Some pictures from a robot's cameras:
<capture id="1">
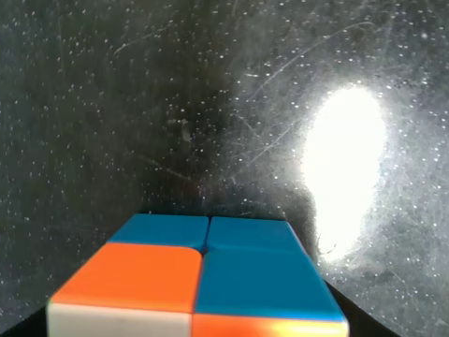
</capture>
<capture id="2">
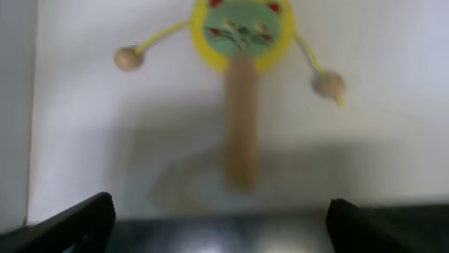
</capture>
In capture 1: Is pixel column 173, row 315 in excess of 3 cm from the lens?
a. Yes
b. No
a
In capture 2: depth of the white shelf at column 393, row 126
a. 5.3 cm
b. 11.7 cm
b
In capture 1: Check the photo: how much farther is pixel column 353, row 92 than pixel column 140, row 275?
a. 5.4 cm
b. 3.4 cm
b
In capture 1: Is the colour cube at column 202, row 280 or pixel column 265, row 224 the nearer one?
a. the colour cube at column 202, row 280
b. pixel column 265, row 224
a
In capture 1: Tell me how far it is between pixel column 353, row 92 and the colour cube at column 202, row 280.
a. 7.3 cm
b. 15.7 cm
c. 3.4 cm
a
